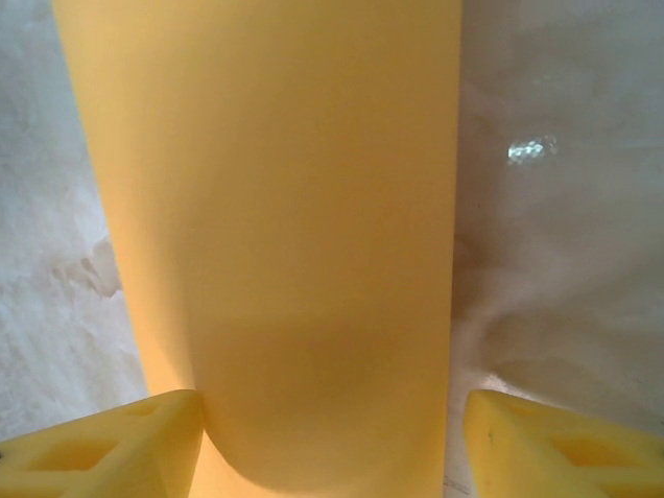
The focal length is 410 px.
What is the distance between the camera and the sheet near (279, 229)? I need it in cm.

around 7.9 centimeters

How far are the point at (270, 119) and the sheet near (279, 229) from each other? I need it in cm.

around 2.0 centimeters

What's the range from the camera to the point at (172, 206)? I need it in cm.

around 8.3 centimeters

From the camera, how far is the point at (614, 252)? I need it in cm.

around 7.7 centimeters

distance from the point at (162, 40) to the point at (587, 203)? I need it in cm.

around 8.4 centimeters

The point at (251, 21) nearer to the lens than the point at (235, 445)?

yes

